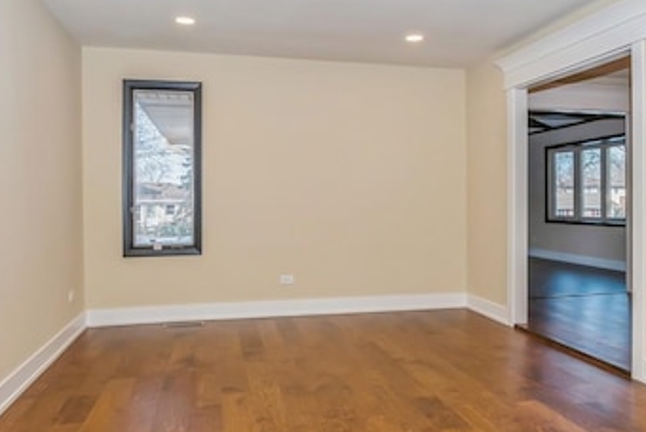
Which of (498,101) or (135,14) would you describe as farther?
(498,101)

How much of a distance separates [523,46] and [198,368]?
3637 mm

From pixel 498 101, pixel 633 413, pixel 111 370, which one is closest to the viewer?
pixel 633 413

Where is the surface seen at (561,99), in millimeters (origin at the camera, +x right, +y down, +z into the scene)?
(3014, -1457, 6591)

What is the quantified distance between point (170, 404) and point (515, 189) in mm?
3387

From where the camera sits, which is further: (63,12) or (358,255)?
(358,255)

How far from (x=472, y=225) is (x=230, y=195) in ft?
8.10

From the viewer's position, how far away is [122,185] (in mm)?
4868

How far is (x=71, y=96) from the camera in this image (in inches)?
174

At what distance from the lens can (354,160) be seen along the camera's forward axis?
17.4 feet

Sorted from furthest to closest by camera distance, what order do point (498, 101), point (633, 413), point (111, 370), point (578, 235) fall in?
point (578, 235), point (498, 101), point (111, 370), point (633, 413)

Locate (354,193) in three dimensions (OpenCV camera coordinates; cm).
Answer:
(32, -23, 532)

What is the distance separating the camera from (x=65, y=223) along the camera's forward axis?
165 inches

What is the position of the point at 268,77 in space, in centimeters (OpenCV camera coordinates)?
(-51, -133, 511)

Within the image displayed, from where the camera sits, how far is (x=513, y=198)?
4736mm

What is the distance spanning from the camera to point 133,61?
4862 millimetres

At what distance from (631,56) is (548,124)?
7.03m

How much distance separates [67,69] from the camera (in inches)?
170

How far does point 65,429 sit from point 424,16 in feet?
11.3

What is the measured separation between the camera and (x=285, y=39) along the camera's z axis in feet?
14.7

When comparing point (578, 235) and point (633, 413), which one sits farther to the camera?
point (578, 235)

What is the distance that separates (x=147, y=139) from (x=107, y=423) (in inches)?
113

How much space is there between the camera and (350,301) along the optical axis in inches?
209
